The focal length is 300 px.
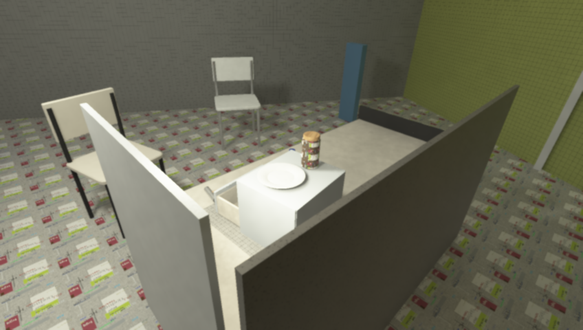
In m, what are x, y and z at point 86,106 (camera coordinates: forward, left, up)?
(0.999, 0.690, 0.198)

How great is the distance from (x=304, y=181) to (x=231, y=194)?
38.4 cm

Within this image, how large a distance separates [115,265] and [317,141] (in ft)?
4.93

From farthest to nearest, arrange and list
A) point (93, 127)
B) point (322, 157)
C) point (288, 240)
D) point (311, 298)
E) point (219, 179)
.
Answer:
point (322, 157), point (219, 179), point (93, 127), point (311, 298), point (288, 240)

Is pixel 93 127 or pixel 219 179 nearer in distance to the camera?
pixel 93 127

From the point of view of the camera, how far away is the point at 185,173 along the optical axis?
8.818ft

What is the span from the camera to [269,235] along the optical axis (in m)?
1.08

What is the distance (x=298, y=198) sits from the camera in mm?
992

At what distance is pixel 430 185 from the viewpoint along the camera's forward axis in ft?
3.46

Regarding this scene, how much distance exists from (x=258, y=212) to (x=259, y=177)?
126mm

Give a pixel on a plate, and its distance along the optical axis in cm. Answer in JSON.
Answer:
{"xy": [280, 175], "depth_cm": 110.4}

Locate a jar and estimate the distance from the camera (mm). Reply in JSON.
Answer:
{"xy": [311, 150], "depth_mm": 1106}

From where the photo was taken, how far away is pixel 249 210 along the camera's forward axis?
109.5 cm

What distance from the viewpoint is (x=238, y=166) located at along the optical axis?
9.250ft

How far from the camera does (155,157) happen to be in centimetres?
199.6

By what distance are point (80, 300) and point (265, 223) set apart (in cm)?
125.3

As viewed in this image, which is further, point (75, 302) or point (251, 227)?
point (75, 302)

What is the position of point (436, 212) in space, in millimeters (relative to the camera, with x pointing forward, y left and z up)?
(1298, -632, -209)

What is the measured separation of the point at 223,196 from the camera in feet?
4.15
